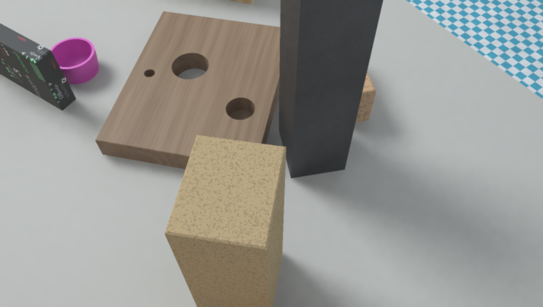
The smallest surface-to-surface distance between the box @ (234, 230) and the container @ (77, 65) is 18 centimetres.
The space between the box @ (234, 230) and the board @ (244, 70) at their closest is 5 centimetres.
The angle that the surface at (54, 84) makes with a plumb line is 0°.
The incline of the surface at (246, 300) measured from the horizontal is 90°.
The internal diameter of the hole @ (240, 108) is 2 centimetres.
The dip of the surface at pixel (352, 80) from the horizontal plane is 90°.
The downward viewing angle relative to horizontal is 55°.
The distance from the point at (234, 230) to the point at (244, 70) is 21 centimetres.
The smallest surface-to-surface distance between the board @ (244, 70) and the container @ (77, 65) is 4 centimetres.
